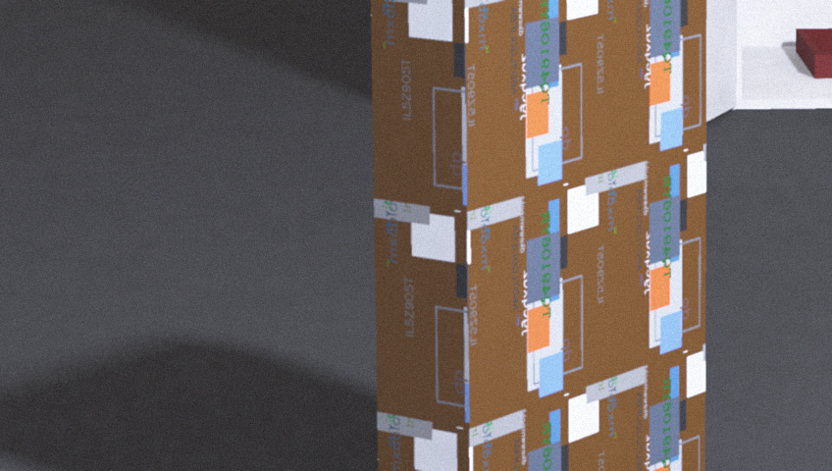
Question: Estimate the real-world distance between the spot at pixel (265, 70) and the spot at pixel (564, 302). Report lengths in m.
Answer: 1.44

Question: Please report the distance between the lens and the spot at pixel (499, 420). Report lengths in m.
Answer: 1.70

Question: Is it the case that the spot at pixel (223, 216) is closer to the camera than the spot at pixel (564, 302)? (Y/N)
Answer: N.

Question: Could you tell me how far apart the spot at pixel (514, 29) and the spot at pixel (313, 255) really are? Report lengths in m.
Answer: 0.77

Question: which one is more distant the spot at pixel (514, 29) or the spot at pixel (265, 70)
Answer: spot at pixel (265, 70)

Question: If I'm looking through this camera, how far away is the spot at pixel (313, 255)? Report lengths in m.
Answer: 2.43

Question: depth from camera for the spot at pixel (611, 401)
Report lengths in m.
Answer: 1.77

